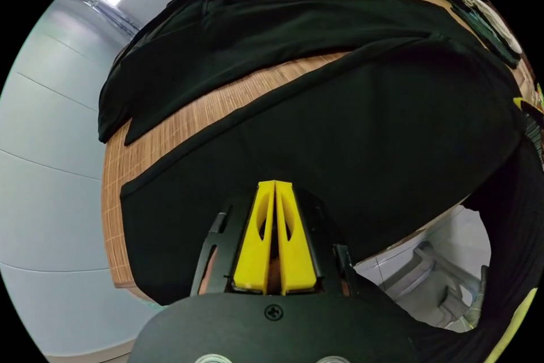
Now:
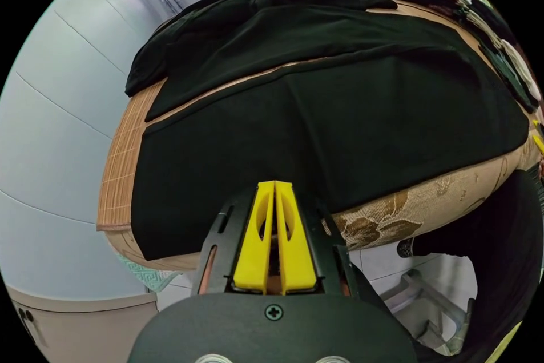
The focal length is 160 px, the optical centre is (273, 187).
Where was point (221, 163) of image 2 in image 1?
[215, 213]
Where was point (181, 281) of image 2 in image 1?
hidden
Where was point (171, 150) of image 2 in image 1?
[161, 203]
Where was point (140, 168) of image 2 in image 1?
[136, 223]
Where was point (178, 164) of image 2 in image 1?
[172, 218]
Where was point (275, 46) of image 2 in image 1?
[240, 56]
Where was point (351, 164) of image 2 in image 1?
[351, 194]
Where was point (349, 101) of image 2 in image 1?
[337, 115]
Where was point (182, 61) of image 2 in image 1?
[146, 93]
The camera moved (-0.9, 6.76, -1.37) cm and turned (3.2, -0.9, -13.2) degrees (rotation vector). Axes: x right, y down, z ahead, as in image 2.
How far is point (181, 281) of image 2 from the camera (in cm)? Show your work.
Same point in image 1: hidden, so can't triangulate
Depth ≈ 93.4 cm
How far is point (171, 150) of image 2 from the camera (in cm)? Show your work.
Same point in image 1: (161, 203)
Lens distortion: too large to triangulate
Depth ≈ 27.5 cm
